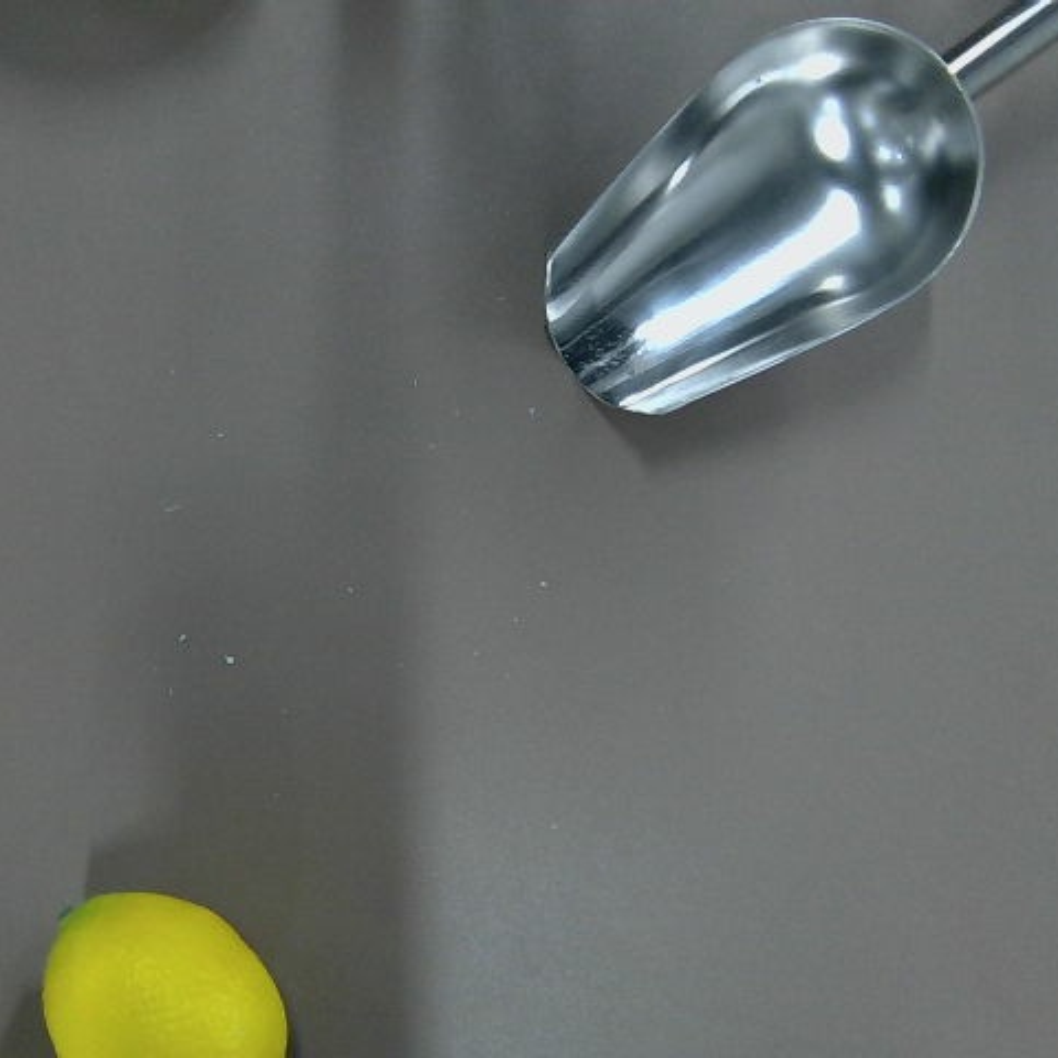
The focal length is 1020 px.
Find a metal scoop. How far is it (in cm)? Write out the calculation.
Location: (805, 197)
Endpoints: (722, 71), (929, 278)
Size in pixels = √((929 − 722)² + (278 − 71)²) = 293 px
Real size ≈ 9.7 cm
Depth = focal length × real size ÷ size in pixels = 1020 × 9.7 ÷ 293 = 33.8 cm
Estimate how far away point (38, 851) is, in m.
0.376
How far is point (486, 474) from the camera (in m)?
0.372
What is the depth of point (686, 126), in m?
0.343
